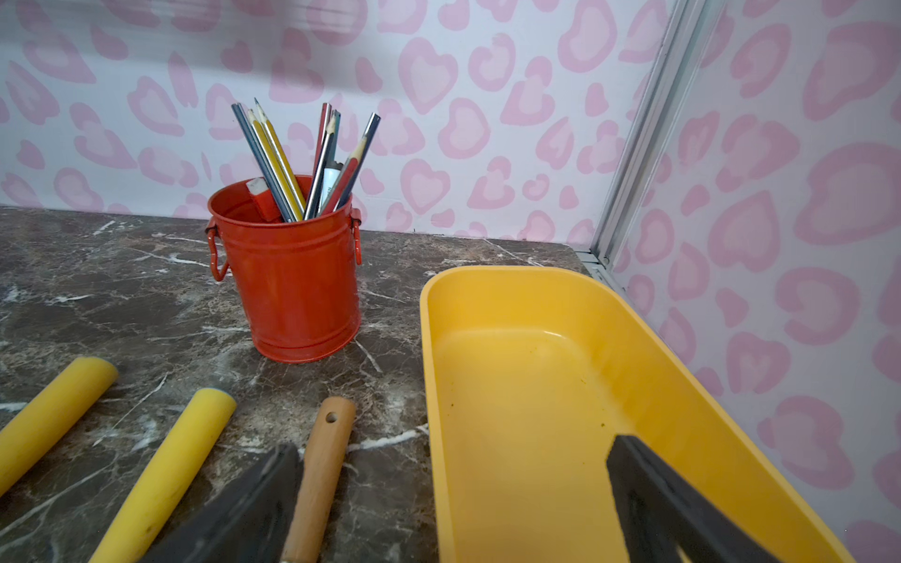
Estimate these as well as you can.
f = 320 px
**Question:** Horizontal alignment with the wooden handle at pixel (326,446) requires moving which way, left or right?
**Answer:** left

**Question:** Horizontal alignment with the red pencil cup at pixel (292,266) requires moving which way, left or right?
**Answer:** left

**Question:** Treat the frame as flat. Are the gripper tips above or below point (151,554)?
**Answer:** above

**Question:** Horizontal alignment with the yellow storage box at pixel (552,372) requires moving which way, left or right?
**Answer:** right

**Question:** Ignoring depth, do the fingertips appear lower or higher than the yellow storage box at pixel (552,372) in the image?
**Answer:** lower

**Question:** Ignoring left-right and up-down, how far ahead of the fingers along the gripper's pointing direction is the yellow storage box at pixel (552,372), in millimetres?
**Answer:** about 152 mm

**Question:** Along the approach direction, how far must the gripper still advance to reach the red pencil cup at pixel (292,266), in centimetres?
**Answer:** about 13.4 cm

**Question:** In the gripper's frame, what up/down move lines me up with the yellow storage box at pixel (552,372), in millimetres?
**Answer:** down by 100 mm

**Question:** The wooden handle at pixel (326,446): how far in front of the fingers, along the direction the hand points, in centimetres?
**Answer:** about 6.0 cm

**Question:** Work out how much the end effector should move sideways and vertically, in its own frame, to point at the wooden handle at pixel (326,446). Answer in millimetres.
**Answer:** left by 74 mm, then down by 71 mm

